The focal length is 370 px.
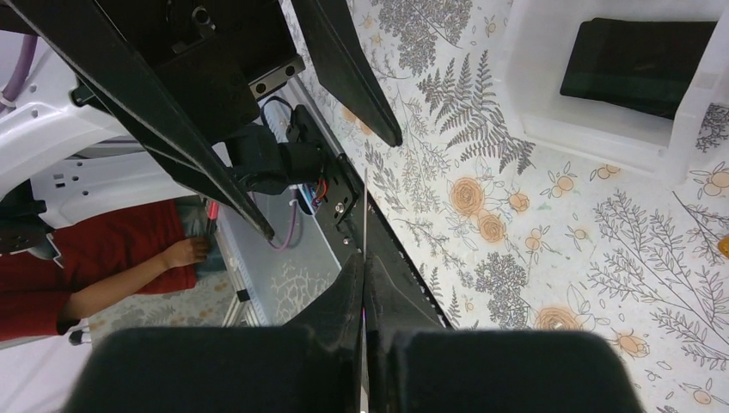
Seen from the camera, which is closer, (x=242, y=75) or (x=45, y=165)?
(x=242, y=75)

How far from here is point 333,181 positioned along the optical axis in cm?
54.0

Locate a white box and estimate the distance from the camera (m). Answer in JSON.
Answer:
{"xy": [602, 138], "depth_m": 0.242}

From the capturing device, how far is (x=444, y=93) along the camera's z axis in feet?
1.261

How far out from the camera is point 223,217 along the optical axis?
3.081ft

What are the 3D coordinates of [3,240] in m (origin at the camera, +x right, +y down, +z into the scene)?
(-0.351, 0.028, 0.355)

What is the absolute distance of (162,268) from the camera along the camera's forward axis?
1.181 metres

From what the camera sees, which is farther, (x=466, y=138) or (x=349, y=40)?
(x=466, y=138)

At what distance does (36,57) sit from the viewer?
268 millimetres

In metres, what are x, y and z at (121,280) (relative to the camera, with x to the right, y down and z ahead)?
(-0.742, 0.211, 1.110)

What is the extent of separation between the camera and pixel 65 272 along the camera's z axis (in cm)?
105.0

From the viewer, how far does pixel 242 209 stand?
0.504 ft

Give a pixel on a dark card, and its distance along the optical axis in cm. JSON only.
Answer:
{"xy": [640, 56], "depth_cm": 25.1}

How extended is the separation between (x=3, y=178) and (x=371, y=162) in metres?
0.356

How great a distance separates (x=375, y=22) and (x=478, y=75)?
169 millimetres

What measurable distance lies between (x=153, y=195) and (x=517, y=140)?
39.9 centimetres

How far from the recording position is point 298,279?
0.672 metres

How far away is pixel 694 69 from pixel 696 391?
21.6 cm

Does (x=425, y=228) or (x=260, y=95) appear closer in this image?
(x=260, y=95)
